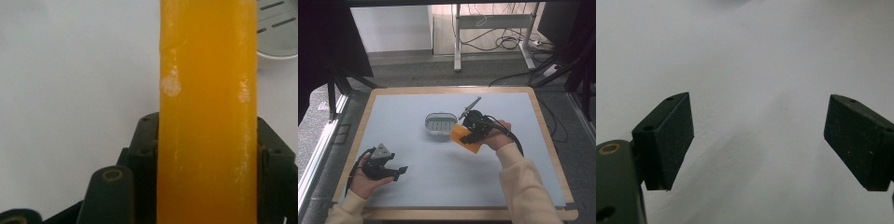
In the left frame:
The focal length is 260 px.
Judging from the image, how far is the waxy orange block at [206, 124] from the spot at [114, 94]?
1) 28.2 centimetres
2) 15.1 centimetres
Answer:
2
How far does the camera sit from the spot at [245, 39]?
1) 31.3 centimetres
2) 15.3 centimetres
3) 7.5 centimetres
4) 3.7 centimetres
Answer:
3
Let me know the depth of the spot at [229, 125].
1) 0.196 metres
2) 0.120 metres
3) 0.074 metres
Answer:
3
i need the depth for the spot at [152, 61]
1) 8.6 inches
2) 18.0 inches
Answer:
1
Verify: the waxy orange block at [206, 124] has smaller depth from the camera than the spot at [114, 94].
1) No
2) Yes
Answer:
2
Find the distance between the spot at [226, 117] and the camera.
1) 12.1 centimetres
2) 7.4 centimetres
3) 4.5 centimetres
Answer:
2
